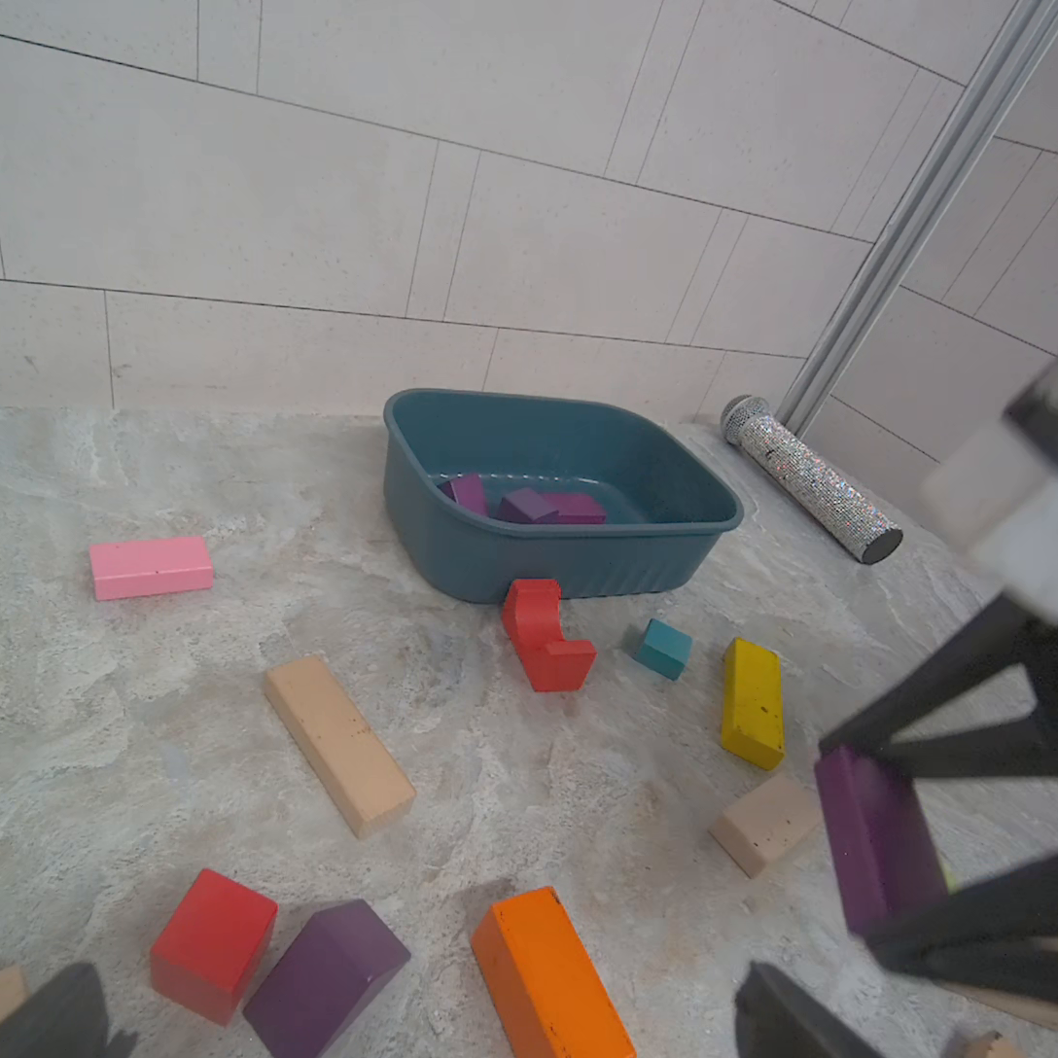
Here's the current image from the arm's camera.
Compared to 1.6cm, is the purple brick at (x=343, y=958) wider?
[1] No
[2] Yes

2

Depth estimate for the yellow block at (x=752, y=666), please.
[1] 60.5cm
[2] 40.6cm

2

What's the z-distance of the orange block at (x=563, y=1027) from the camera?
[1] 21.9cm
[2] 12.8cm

1

